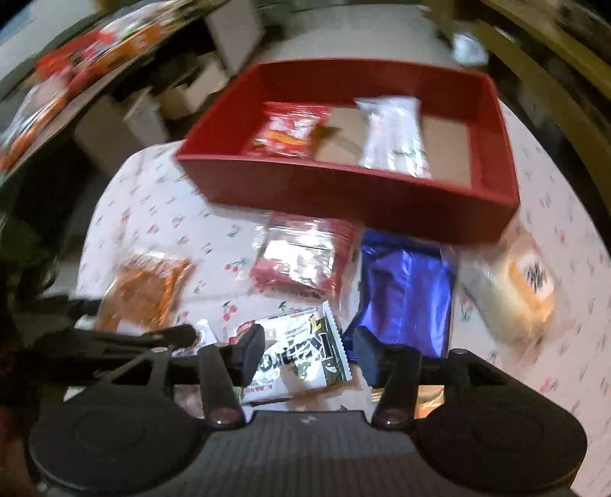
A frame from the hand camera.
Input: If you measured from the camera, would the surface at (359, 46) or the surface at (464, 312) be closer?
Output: The surface at (464, 312)
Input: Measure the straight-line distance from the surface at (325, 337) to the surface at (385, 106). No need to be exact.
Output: 24 cm
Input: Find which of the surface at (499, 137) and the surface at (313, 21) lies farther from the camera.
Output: The surface at (313, 21)
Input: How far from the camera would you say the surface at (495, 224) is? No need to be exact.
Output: 17 cm
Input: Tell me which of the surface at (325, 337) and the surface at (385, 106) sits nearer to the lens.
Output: The surface at (325, 337)
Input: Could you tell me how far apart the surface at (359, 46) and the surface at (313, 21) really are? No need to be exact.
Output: 72 cm
